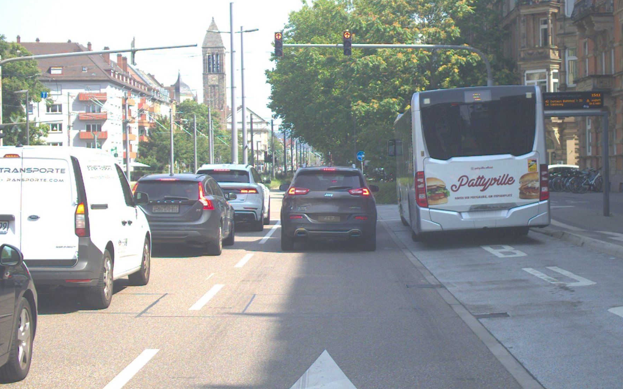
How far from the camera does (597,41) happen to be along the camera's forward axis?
61.1 metres

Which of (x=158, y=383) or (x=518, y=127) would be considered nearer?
(x=158, y=383)

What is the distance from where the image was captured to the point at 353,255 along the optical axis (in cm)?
2173

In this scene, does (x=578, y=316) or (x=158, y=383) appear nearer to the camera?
(x=158, y=383)

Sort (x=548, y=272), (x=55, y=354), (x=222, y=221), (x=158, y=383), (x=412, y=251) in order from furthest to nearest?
1. (x=412, y=251)
2. (x=222, y=221)
3. (x=548, y=272)
4. (x=55, y=354)
5. (x=158, y=383)

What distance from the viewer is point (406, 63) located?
77624mm

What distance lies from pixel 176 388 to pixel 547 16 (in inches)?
2846

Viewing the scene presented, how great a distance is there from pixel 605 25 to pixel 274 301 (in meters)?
45.5

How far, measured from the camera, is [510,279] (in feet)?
54.5

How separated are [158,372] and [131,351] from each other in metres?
1.19

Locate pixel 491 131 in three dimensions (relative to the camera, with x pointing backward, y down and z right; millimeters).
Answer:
(-22377, -1179, 3364)

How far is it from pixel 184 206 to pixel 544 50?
194 feet

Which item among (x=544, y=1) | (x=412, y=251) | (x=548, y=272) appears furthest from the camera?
(x=544, y=1)

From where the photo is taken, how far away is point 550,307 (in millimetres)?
13169

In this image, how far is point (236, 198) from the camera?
2361cm

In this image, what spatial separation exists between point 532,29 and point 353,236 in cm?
5729

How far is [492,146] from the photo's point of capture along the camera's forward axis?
22.5m

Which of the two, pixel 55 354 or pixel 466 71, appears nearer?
pixel 55 354

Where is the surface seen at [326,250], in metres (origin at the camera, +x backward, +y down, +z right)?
(-22.96, 1.06, 0.29)

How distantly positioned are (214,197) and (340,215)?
258cm

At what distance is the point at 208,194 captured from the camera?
21.0 meters

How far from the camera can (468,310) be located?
13.4m

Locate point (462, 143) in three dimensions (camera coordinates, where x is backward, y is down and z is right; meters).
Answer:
(-22.46, -0.94, 2.83)
